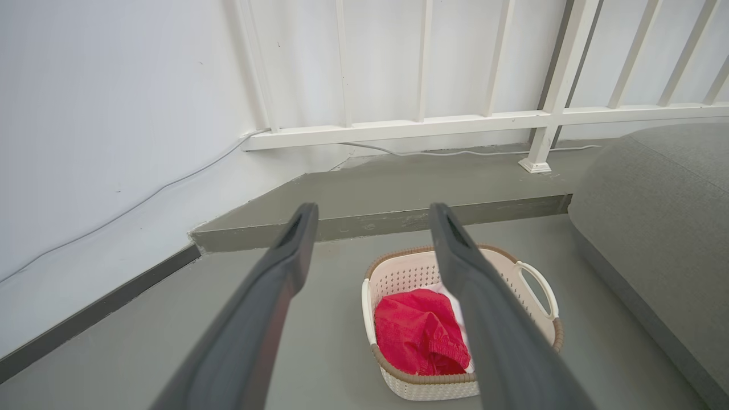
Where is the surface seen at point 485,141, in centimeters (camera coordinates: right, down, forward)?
(45.4, -20.4, 104.6)

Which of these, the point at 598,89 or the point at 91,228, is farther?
the point at 598,89

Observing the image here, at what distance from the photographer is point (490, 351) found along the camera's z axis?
6.0 centimetres

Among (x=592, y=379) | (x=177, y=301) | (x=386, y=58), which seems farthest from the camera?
(x=386, y=58)

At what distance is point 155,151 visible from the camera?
1.902ft

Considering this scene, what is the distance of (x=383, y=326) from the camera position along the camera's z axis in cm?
48.0

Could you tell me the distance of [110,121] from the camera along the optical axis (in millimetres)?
504

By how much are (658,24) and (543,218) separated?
2.138ft

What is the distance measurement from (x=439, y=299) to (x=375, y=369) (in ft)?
0.563

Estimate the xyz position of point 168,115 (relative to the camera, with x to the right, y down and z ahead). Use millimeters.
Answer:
(-412, -168, 575)

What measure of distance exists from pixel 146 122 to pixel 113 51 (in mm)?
133

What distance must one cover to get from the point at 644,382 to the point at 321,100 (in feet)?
3.212

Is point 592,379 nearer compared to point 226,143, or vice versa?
point 592,379

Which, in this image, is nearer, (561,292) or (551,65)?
(561,292)

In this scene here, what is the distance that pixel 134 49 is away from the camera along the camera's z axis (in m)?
0.492

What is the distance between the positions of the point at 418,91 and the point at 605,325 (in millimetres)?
658

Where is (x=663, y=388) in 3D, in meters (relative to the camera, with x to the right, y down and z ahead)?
(0.505, 0.326, 0.431)

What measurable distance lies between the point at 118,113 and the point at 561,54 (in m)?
1.045

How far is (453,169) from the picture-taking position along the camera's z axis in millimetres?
919

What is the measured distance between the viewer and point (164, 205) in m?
0.636

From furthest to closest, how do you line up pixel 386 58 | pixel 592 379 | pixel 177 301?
pixel 386 58 → pixel 177 301 → pixel 592 379

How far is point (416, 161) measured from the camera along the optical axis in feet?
3.216

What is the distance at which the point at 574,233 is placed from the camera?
645mm
